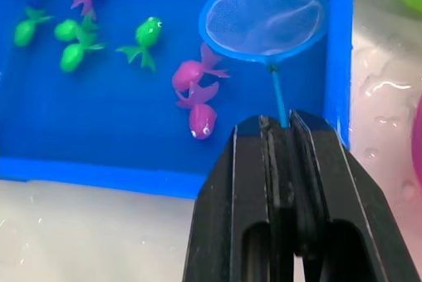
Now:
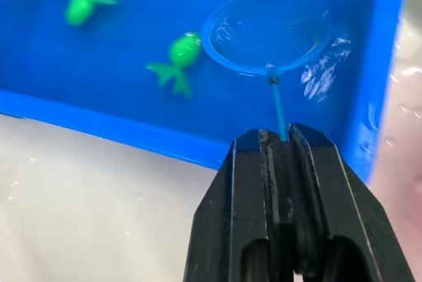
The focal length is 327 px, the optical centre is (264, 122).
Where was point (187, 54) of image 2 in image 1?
moved
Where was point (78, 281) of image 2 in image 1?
out of view
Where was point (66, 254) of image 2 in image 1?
out of view
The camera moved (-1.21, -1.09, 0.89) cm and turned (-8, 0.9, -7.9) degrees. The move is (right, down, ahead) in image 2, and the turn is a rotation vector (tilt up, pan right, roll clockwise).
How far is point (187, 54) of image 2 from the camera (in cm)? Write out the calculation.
In image 1: it moved, so can't triangulate
Estimated depth ≈ 19.0 cm
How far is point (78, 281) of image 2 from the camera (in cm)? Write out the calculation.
In image 1: out of view, so can't triangulate
Estimated depth ≈ 21.7 cm
